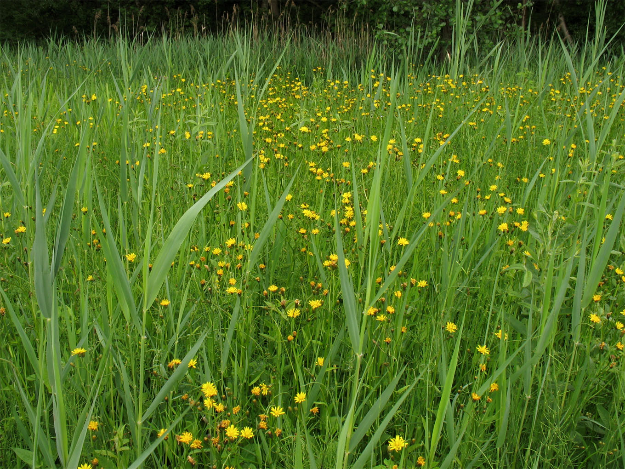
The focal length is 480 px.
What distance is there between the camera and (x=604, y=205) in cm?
116

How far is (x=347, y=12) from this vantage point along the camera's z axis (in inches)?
448

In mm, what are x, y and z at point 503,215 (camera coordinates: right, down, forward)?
(792, -77, 2004)

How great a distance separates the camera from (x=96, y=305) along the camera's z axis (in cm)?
150

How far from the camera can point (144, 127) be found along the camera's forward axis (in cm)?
287

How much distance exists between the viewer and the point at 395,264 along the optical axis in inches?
68.4

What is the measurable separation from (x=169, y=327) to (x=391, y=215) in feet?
3.51

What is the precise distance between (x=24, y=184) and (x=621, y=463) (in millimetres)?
1602

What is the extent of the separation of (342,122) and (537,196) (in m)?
1.26

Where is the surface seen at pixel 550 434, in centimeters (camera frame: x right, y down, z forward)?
(56, 47, 114)

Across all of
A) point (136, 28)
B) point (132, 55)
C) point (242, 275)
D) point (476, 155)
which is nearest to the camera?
point (242, 275)

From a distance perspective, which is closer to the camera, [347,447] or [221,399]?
[347,447]

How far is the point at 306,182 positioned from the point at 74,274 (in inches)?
44.7

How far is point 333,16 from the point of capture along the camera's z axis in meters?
11.1

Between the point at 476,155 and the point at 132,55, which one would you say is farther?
the point at 132,55

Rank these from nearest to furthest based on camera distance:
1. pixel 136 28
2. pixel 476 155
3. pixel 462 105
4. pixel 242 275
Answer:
1. pixel 242 275
2. pixel 476 155
3. pixel 462 105
4. pixel 136 28

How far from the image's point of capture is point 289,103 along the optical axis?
3.94 metres

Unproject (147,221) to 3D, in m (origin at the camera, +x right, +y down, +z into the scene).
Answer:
(-0.61, -0.05, 1.78)

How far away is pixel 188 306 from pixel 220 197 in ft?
2.21

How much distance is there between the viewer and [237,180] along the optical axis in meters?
1.81

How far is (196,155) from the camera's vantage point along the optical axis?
106 inches

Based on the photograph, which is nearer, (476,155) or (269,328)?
(269,328)

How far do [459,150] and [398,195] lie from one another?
109 cm
